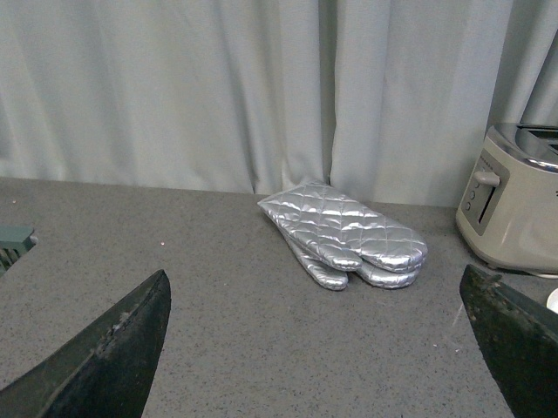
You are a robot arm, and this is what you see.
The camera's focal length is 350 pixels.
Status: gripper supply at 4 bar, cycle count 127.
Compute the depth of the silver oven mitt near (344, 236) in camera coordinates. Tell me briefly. Looks like 539 mm.
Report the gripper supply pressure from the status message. 4 bar
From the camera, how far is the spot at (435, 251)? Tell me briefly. About 578 mm from the camera.
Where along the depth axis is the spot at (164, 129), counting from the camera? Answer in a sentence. The spot at (164, 129) sits about 652 mm away.
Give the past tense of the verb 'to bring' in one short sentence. The past tense of 'to bring' is 'brought'.
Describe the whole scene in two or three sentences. A speckled grey surface has shiny, quilted silver fabric items lying on it in front of a pale curtain. A rounded cream-coloured appliance with a metallic top stands at the right, and part of a green object shows at the left edge. Two dark gripper fingers reach in from the lower corners.
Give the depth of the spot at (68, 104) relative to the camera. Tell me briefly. Around 638 mm.
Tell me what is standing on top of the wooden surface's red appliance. The appliance is cream with a metallic top, not red, the surface is speckled grey rather than wooden, and nothing can be seen standing on the appliance.
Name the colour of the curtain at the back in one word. White
